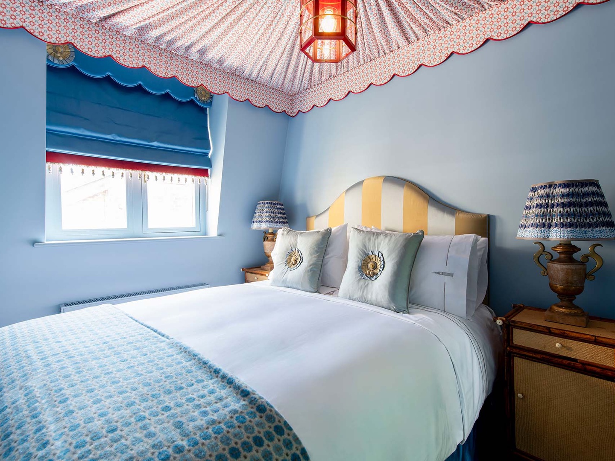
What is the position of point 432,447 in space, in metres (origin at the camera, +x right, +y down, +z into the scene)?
(0.42, 0.73, 1.09)

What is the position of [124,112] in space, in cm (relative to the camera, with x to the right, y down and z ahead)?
(-148, -95, 254)

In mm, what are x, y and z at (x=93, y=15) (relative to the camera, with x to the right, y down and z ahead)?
(-1340, -1349, 1970)

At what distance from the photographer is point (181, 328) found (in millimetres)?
1374

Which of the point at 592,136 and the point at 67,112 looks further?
the point at 67,112

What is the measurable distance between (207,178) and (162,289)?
1134mm

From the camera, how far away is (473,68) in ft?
6.91

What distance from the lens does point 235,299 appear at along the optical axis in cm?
185

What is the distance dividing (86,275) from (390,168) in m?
2.46

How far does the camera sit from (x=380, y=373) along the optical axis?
3.46ft

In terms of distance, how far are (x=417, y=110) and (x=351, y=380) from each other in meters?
2.05

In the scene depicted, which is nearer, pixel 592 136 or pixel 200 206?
pixel 592 136

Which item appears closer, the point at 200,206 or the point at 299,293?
the point at 299,293

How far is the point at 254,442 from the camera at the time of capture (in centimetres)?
73

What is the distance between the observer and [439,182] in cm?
224

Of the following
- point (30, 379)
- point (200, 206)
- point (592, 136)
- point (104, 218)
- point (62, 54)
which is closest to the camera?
point (30, 379)

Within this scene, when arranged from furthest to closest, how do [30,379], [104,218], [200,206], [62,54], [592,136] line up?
[200,206] > [104,218] > [62,54] > [592,136] > [30,379]

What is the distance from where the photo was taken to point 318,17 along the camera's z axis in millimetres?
1347

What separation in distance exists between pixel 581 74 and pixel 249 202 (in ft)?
8.60

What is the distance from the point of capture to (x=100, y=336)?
1280 millimetres

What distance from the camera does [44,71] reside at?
80.5 inches

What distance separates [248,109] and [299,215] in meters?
1.15

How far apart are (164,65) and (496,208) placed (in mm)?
2556
